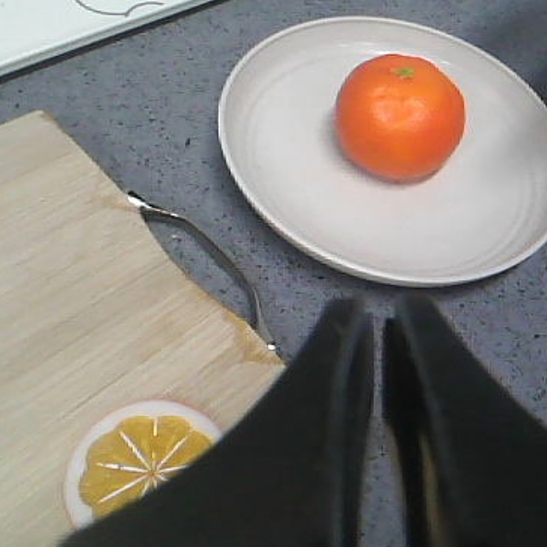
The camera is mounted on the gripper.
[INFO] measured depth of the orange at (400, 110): 38.6 cm
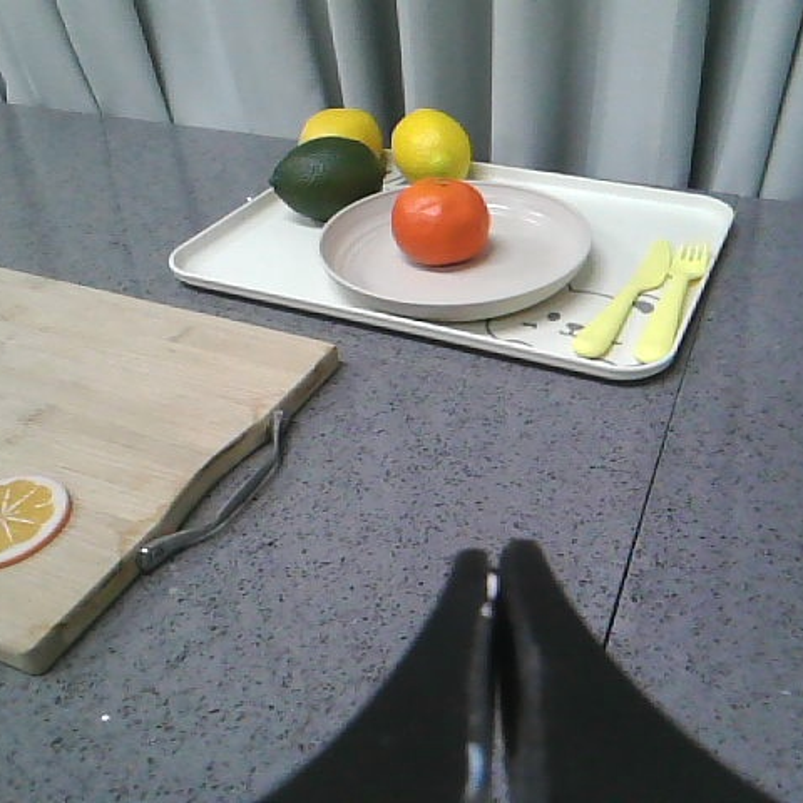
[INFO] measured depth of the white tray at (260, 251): 63.9 cm
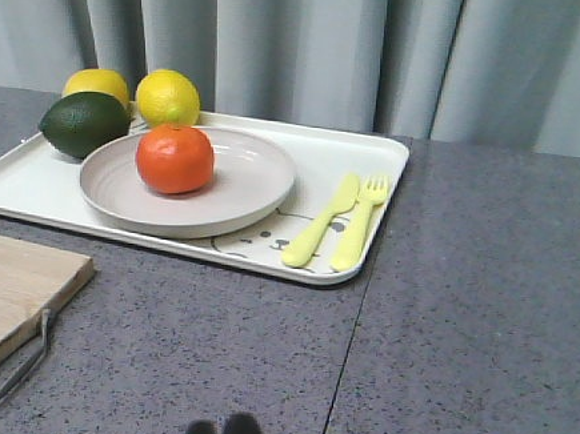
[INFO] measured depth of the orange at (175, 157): 57.2 cm
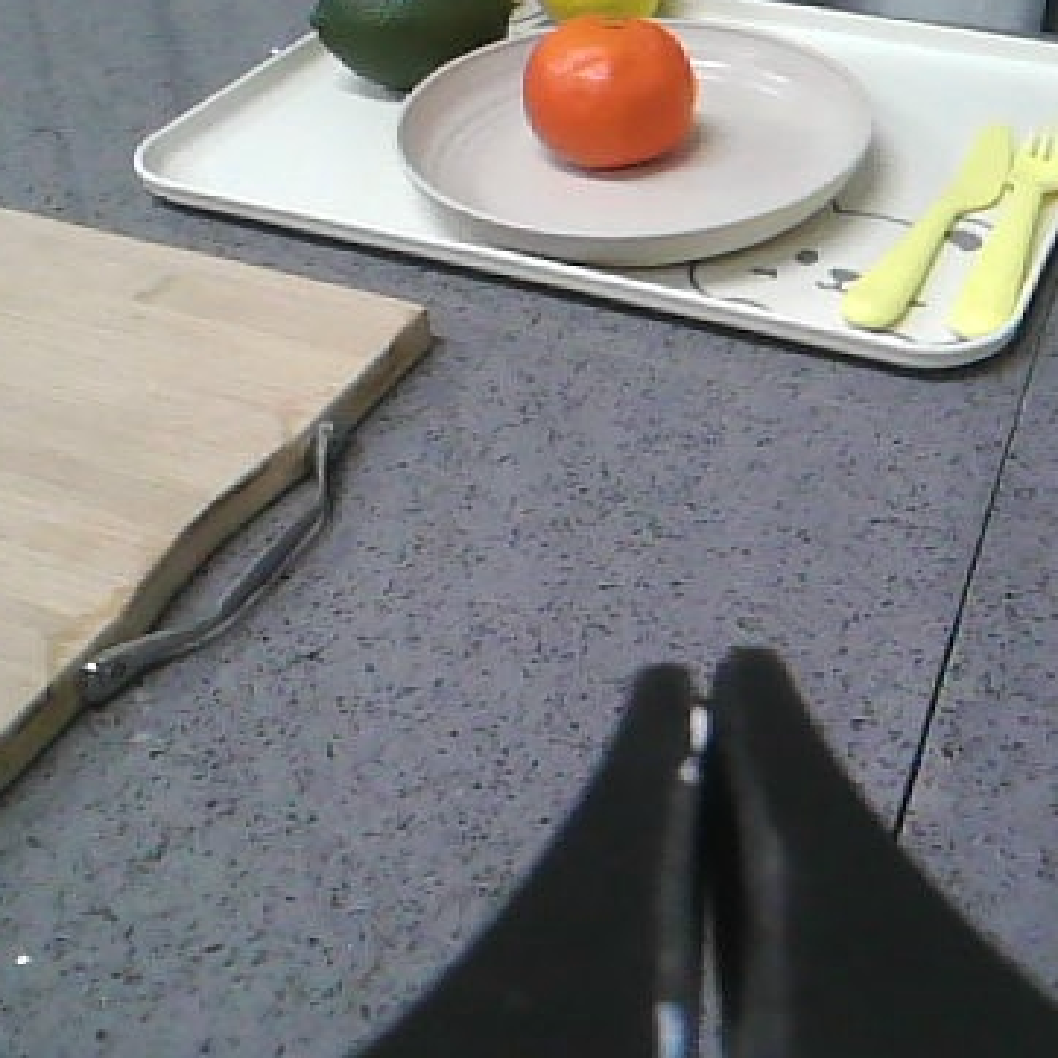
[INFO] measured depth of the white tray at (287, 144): 63.8 cm
